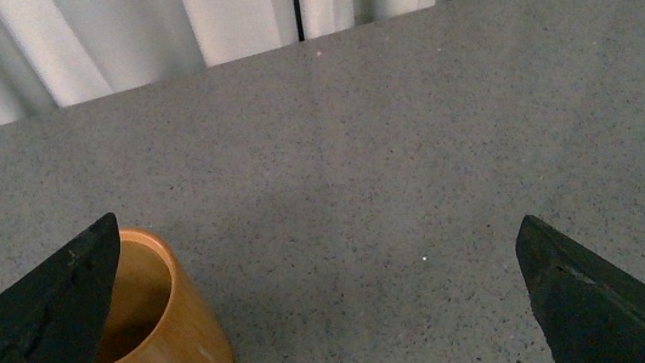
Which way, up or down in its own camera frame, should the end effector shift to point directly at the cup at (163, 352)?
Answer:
down
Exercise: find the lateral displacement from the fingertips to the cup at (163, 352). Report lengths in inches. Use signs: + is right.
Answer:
-2.3
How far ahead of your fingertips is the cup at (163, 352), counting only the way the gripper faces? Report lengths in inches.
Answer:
2.7
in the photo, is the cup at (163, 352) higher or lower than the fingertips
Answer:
lower
